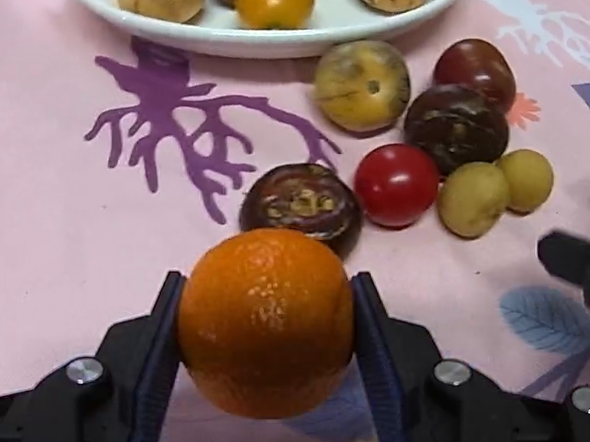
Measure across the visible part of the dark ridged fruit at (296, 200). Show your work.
Physical size ~ 3.9 cm
Edges: (249, 190), (360, 214)
Apparent size = sqrt((360 - 249)**2 + (214 - 190)**2) = 114 px
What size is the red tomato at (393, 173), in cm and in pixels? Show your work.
Physical size ~ 3.1 cm
Edges: (382, 146), (413, 224)
Apparent size = sqrt((413 - 382)**2 + (224 - 146)**2) = 84 px
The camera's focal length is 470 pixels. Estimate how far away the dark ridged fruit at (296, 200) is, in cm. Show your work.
Depth = focal length * physical size / apparent size = 470 * 3.9 / 114 = 16.1 cm
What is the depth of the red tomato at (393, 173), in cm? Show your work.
Depth = focal length * physical size / apparent size = 470 * 3.1 / 84 = 17.3 cm
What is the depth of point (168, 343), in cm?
9.2
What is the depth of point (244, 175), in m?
0.187
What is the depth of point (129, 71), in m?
0.222
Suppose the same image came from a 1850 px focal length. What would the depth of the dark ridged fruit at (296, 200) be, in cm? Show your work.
Depth = focal length * physical size / apparent size = 1850 * 3.9 / 114 = 63.3 cm
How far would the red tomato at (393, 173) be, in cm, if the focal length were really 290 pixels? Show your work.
Depth = focal length * physical size / apparent size = 290 * 3.1 / 84 = 10.7 cm
